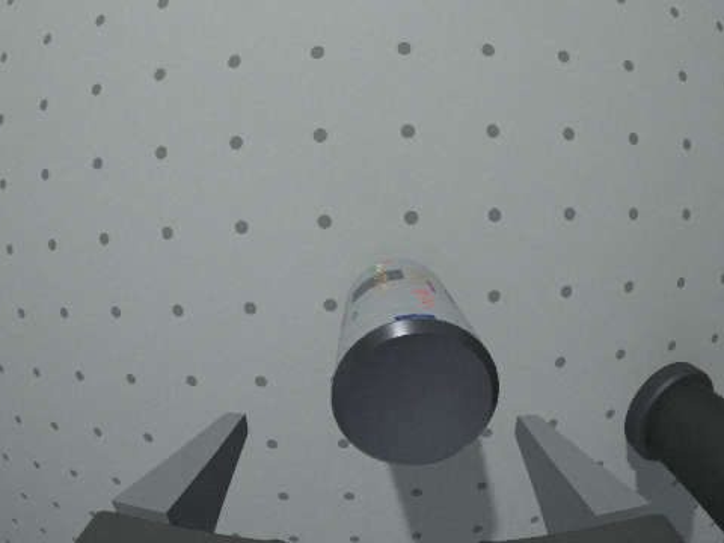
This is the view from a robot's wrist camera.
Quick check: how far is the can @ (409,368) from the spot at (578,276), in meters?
0.178 meters
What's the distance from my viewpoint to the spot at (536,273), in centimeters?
26.8 centimeters
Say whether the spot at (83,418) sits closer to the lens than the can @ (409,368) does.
no
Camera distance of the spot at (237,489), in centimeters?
30.9 centimeters
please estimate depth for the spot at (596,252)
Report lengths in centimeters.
26.4 centimeters
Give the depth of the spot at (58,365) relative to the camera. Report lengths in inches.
11.4 inches
